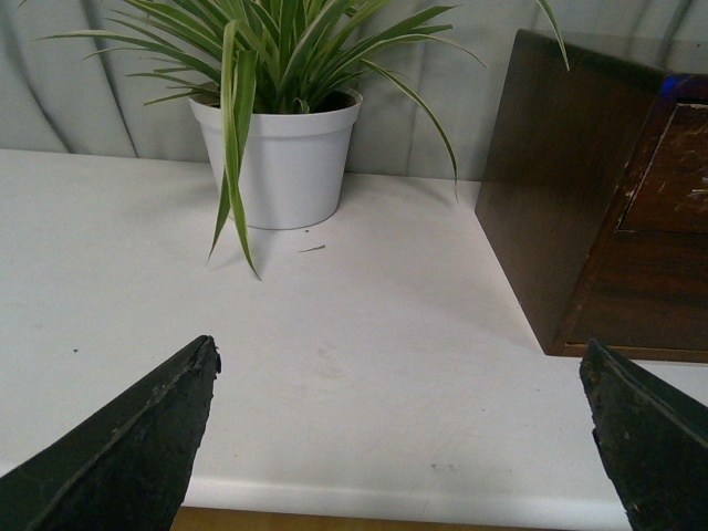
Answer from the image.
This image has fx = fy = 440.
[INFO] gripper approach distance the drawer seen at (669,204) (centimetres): 18.1
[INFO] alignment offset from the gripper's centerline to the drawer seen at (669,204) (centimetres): 18.9 to the right and 3.4 down
